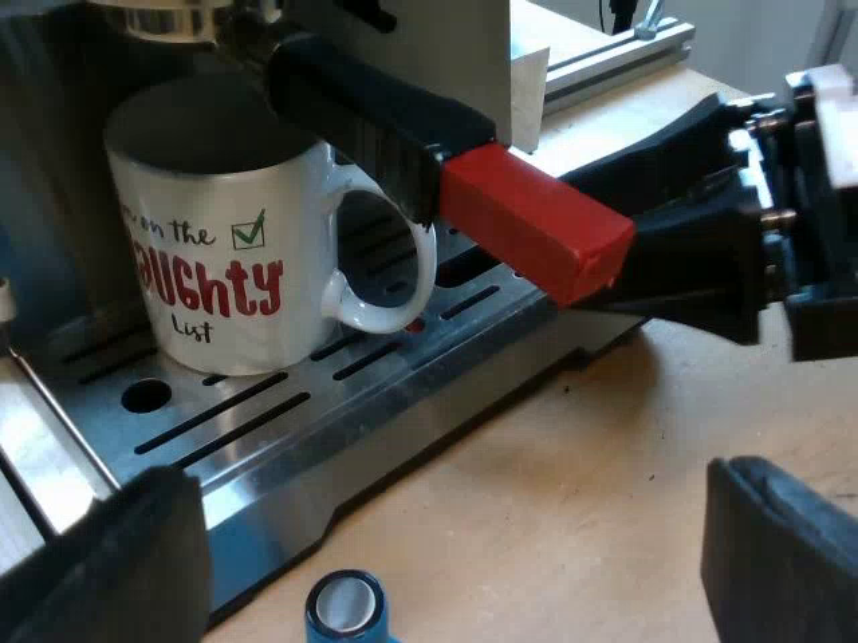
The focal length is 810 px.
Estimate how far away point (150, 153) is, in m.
0.294
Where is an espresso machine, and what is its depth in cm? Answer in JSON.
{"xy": [429, 40], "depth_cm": 41.3}
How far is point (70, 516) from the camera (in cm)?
28.6
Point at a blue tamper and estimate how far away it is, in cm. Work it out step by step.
Position in the image: (346, 610)
Edges: (304, 606), (388, 606)
Span in pixels = 388 - 304 = 84 px
Physical span ≈ 2.5 cm
Distance from the camera = focal length · physical span / span in pixels = 810 · 2.5 / 84 = 24.1 cm
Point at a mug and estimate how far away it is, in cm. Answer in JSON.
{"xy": [223, 253], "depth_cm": 29.4}
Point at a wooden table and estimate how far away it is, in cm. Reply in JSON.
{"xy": [603, 456], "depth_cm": 38.6}
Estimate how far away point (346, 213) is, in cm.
42.8
